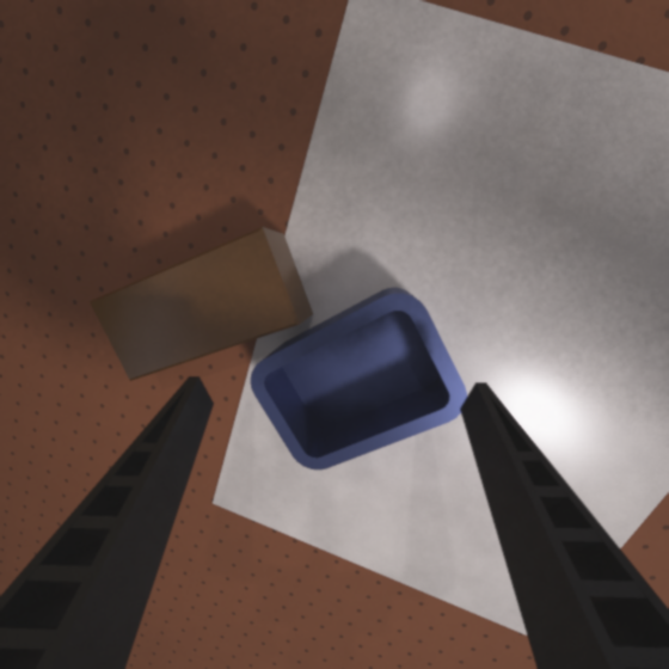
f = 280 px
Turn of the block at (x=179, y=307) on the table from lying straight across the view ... 20°
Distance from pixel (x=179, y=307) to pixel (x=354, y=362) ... 0.093 metres
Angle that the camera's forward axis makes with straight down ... 16°
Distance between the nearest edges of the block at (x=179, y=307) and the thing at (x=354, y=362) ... 0.006 metres
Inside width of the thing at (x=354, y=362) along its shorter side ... 0.051 metres
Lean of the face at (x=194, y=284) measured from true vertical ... 90°
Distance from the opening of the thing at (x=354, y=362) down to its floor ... 0.027 metres
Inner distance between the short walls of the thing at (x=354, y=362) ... 0.077 metres
